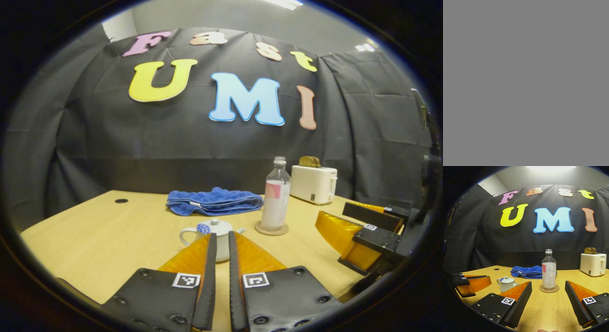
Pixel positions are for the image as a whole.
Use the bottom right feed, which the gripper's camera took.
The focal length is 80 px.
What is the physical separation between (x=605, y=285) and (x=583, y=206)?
2.631 feet

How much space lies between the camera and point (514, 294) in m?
0.09

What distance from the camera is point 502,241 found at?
74.3 centimetres

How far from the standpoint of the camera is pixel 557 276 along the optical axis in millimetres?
406

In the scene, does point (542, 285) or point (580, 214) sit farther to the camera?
point (580, 214)

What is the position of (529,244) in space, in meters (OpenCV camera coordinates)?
(0.028, -0.044, 0.648)

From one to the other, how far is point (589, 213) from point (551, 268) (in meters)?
0.72

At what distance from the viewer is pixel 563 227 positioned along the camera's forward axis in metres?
0.53

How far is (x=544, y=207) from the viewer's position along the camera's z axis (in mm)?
619

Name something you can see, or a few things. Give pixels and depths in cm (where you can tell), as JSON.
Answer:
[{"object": "water bottle", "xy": [548, 271]}, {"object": "round coaster", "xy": [549, 291], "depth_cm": 24.3}, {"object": "white teapot", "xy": [506, 283], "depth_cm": 22.2}, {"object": "white toaster", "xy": [593, 264], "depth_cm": 27.8}, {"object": "folded blue towel", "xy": [526, 271], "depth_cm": 49.0}]

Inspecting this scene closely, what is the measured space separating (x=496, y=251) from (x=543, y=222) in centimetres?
58.0

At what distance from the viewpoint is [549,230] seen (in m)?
0.58

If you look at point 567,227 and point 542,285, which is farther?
point 567,227

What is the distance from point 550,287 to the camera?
257mm

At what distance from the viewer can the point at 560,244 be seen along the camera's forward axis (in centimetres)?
54.4

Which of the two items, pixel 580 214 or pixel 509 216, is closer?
pixel 580 214

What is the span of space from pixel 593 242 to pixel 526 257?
61.9 cm

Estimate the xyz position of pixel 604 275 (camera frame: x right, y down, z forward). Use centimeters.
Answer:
(44.9, 19.1, 22.0)
